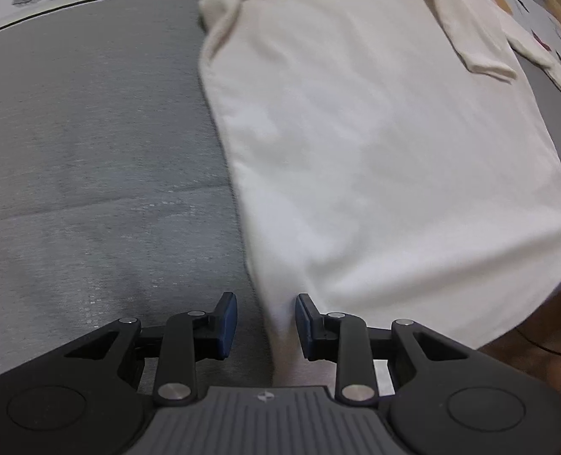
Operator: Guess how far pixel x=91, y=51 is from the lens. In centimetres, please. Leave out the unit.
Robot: 20
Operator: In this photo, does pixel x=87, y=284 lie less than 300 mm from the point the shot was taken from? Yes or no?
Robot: Yes.
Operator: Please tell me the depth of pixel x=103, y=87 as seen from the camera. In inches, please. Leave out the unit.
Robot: 8
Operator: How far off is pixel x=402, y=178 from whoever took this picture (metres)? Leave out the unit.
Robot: 0.24
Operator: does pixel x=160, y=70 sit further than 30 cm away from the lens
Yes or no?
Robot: No.
